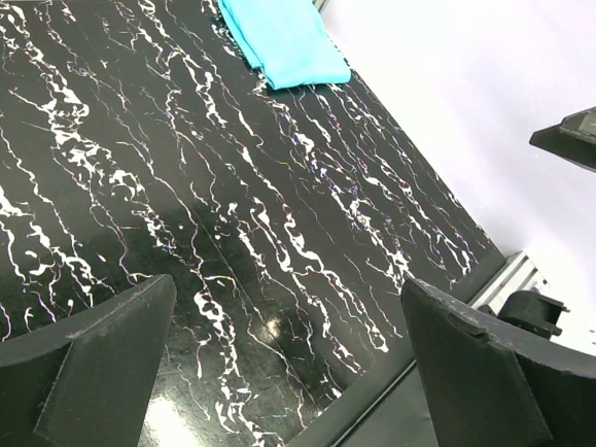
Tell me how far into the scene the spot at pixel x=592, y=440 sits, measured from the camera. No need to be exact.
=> Somewhere near 6 cm.
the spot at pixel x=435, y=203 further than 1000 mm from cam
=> No.
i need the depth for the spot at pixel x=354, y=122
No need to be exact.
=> Its depth is about 79 cm.
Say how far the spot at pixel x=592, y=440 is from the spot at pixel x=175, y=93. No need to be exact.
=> Around 65 cm, point to point.
